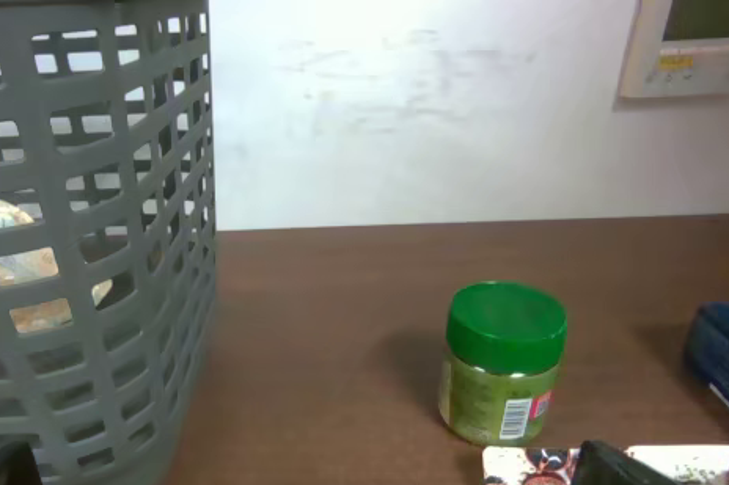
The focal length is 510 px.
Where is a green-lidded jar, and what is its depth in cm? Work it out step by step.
Location: (506, 330)
Edges: (446, 357), (557, 370)
Size in pixels = sqrt((557 - 446)^2 + (370 - 357)^2) = 112 px
Real size: about 6.0 cm
Depth = focal length * real size / size in pixels = 510 * 6.0 / 112 = 27.3 cm
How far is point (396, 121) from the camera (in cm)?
56.0
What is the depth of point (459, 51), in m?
0.524
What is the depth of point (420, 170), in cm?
58.8
